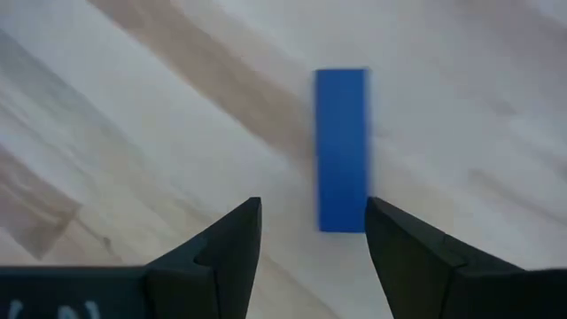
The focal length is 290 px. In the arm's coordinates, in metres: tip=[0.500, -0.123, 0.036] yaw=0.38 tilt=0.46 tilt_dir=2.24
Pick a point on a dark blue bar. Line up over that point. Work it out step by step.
Dark blue bar: at (342, 149)
Going straight down, the gripper lands at: (316, 206)
Offset right in the image ≈ 0.011 m
Offset up in the image ≈ 0.025 m
Image right, in the arm's axes = (cos(yaw), sin(yaw)) = (cos(0.38), sin(0.38)) = (0.929, 0.371)
Image up, in the arm's axes = (-sin(yaw), cos(yaw)) = (-0.371, 0.929)
Move = offset right × image right + offset up × image up = 0.011 × (0.929, 0.371) + 0.025 × (-0.371, 0.929) = (0.001, 0.027) m
Goal = tip + move = (0.500, -0.123) + (0.001, 0.027) = (0.501, -0.096) m
Length of the move = √(0.001² + 0.027²) = 0.027 m
Already lined up (within 0.02 m)? 0.027 ≥ 0.02, so no
